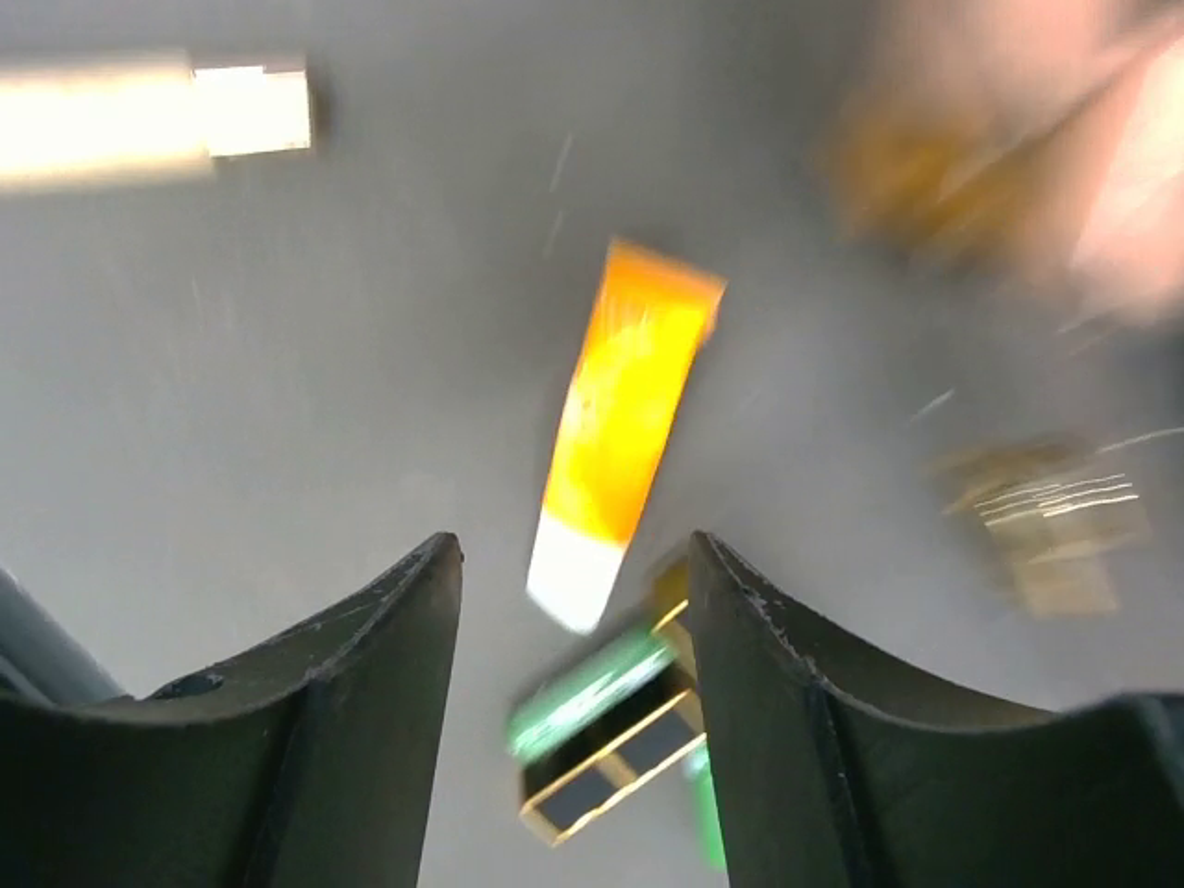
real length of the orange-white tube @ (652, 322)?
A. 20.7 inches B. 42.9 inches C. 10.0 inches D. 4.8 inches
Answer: D
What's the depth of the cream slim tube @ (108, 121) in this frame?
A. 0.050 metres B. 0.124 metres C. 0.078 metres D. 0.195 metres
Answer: D
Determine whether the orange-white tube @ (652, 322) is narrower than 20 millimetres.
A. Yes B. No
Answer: B
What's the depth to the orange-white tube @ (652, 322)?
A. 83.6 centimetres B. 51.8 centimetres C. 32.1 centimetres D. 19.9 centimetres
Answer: D
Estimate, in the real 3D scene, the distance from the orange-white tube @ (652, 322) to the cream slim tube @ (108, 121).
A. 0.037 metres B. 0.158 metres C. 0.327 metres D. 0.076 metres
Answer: B
